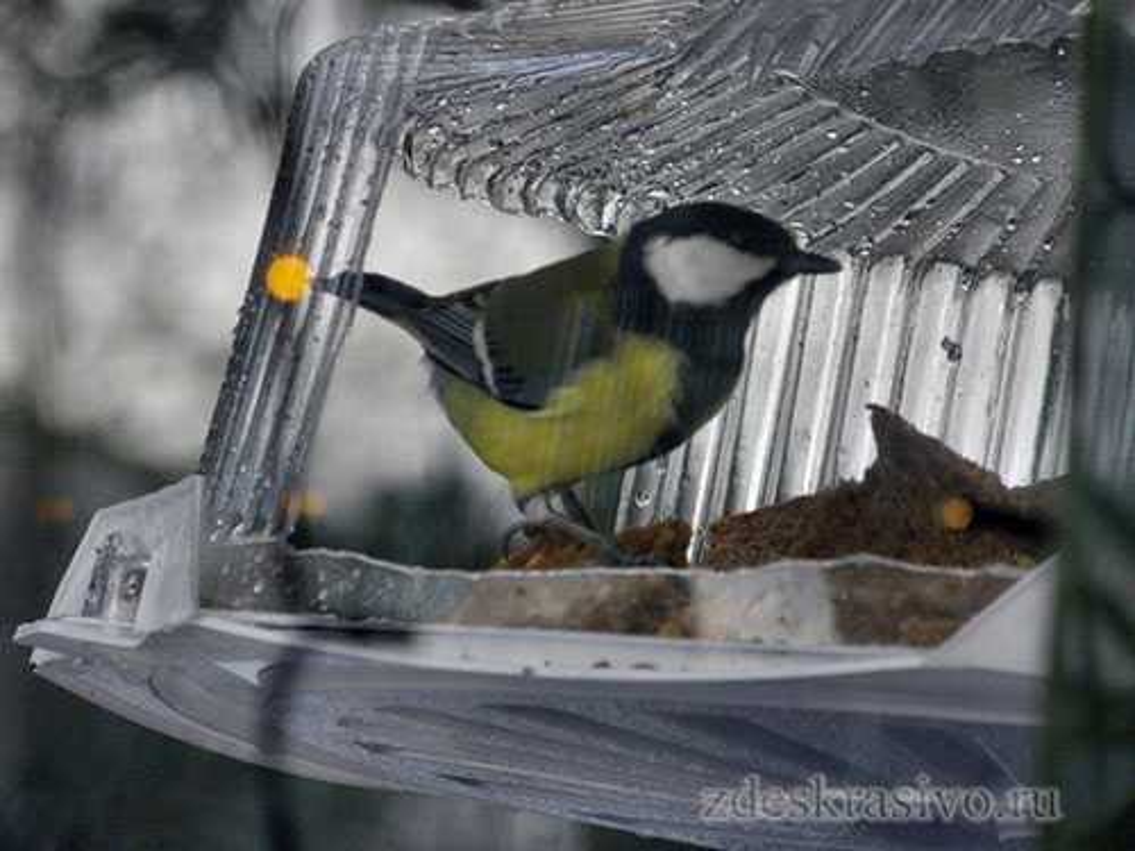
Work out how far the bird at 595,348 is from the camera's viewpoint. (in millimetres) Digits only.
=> 779
